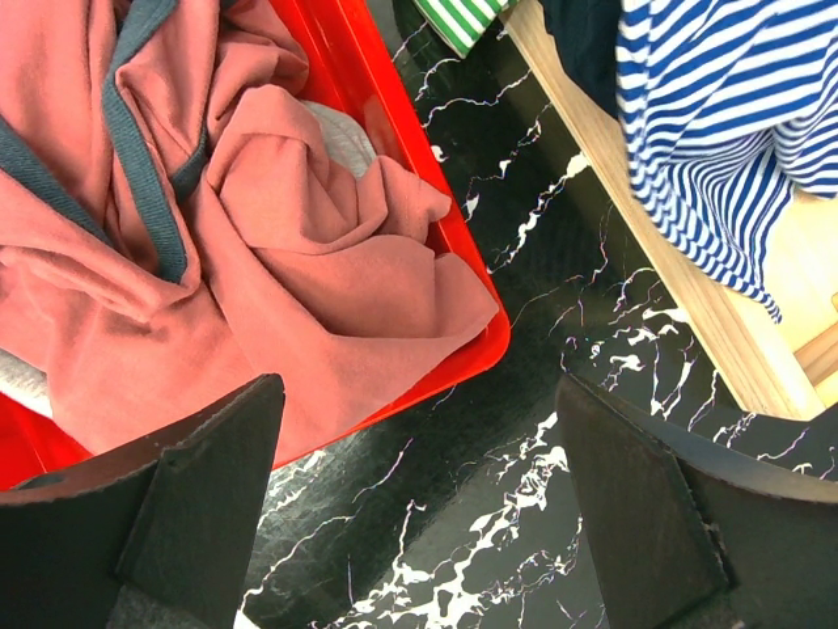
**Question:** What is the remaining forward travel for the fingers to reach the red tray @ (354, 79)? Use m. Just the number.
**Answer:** 0.204

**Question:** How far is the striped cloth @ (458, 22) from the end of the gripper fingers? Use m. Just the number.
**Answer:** 0.243

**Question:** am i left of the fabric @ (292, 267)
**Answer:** no

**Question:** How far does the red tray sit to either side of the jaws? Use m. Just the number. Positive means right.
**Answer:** -0.036

